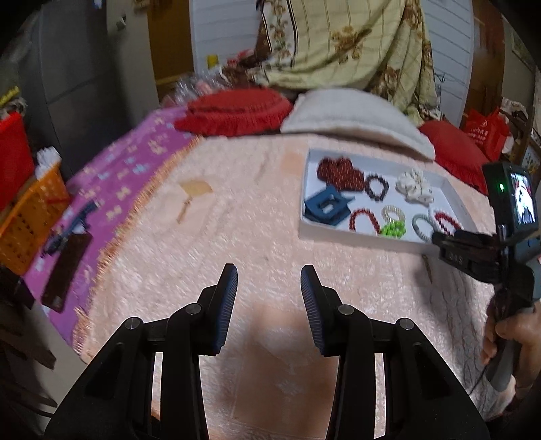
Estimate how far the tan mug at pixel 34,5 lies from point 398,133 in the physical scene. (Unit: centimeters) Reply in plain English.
I can't tell, because I don't see any tan mug.
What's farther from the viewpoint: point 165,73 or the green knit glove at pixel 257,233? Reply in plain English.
This photo doesn't show any green knit glove.
farther from camera: point 325,243 than point 243,390? Reply YES or NO.
YES
What is the depth value of the purple cloth at pixel 128,176? (Unit: centimeters) Reply in plain English.
Maybe 40.8 cm.
